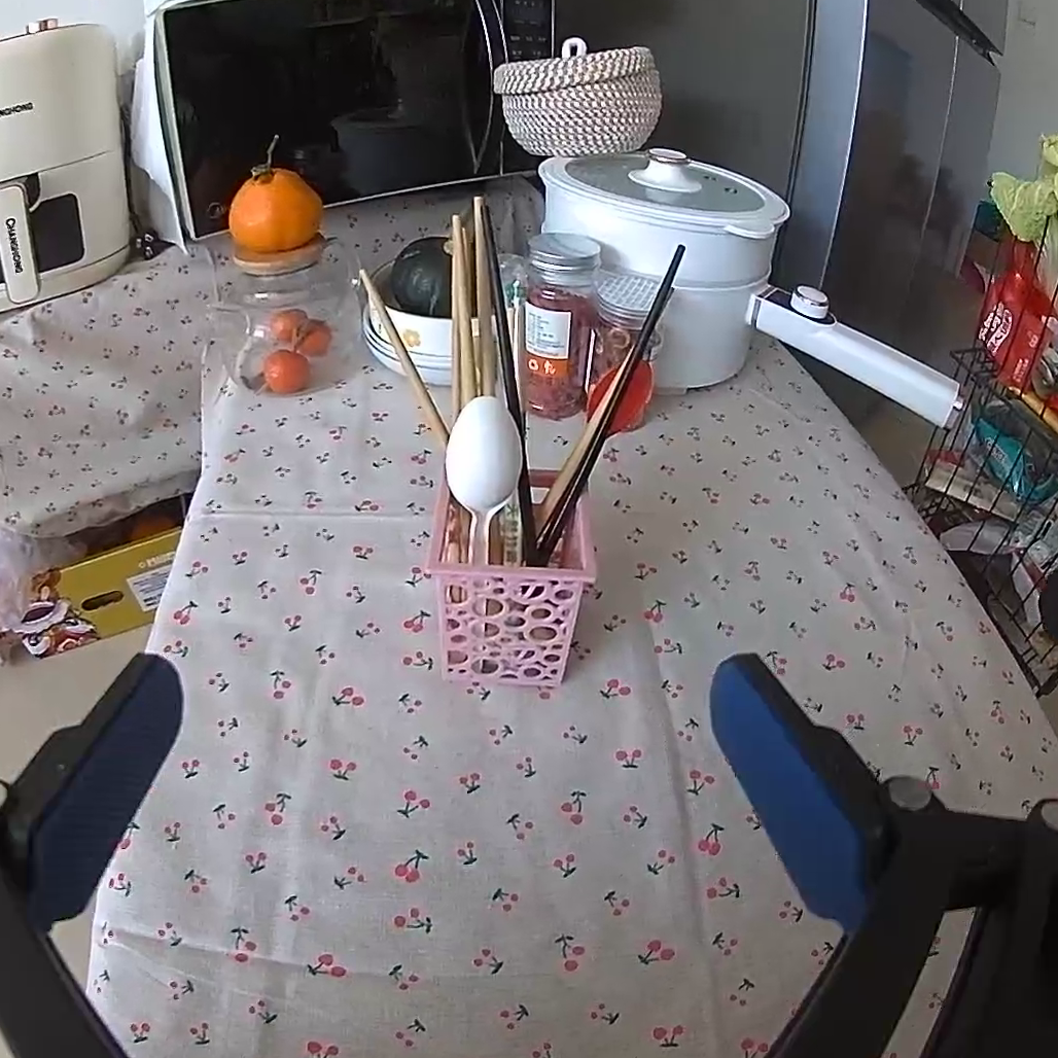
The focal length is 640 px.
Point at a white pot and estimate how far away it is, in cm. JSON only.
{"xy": [645, 203], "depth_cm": 44.8}
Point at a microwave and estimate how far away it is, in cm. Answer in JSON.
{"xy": [348, 77], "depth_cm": 54.2}
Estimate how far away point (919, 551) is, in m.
0.40
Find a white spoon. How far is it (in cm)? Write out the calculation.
Location: (485, 450)
Endpoints: (445, 470), (516, 486)
Span in the image = sqrt((516 - 445)^2 + (486 - 470)^2) = 73 px
Real span: about 3.3 cm
Depth = focal length * real span / span in the image = 640 * 3.3 / 73 = 28.9 cm
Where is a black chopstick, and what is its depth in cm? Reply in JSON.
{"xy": [554, 528], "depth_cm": 31.7}
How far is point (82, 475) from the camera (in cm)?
62.9
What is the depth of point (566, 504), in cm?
31.5
